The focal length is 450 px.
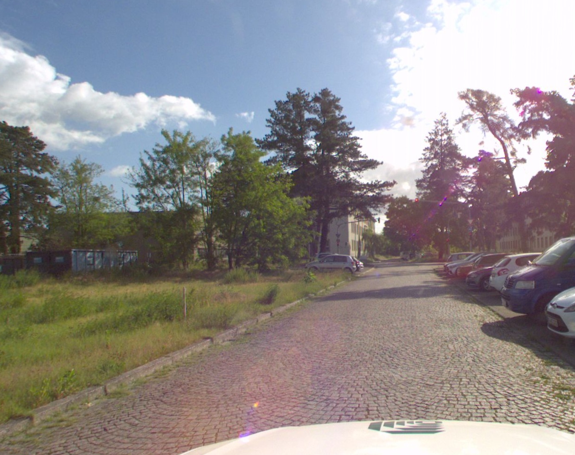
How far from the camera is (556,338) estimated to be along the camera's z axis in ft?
23.3

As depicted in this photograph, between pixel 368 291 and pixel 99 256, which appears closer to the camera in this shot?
pixel 368 291

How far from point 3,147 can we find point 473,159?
2441 inches

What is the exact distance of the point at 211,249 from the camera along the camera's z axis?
3484cm

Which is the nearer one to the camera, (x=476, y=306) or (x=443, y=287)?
(x=476, y=306)

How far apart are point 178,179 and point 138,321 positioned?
77.7ft

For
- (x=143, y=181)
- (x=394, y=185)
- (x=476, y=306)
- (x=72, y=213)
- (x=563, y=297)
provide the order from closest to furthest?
1. (x=563, y=297)
2. (x=476, y=306)
3. (x=143, y=181)
4. (x=394, y=185)
5. (x=72, y=213)

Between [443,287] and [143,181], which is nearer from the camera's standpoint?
[443,287]

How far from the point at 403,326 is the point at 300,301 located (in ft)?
22.5

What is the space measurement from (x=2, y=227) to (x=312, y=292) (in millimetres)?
52208

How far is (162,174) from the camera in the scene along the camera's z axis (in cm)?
3461

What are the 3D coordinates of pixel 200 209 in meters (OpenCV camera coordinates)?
(-5.83, -1.27, 36.06)

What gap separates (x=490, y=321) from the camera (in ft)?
31.8

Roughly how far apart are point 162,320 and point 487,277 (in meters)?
12.1

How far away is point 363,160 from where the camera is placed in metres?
55.5

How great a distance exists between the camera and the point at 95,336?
8875 mm

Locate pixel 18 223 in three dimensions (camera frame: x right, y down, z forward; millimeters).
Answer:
(-31067, -230, 64771)

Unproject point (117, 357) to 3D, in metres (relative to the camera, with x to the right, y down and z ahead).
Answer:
(-2.34, 1.87, 7.31)

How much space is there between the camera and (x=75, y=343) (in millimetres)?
8504

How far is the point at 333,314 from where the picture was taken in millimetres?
11584

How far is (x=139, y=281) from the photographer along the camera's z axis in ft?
86.6

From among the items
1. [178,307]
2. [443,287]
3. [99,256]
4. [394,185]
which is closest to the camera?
[178,307]

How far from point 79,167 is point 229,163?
4029 centimetres
